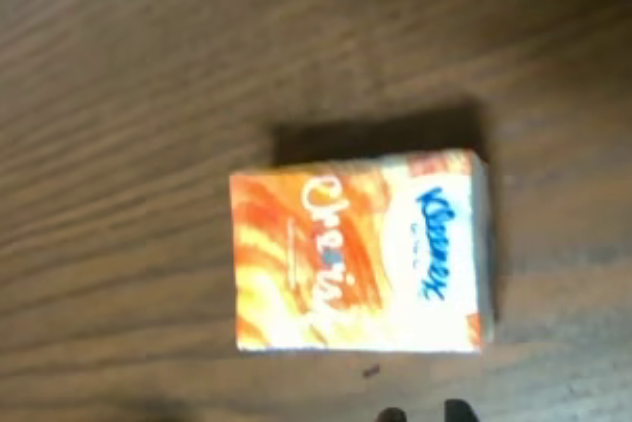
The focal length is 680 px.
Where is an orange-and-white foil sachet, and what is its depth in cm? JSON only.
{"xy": [359, 235], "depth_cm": 18.7}
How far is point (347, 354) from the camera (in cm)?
21.8
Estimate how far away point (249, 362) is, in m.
0.23
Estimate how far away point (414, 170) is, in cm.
18.2
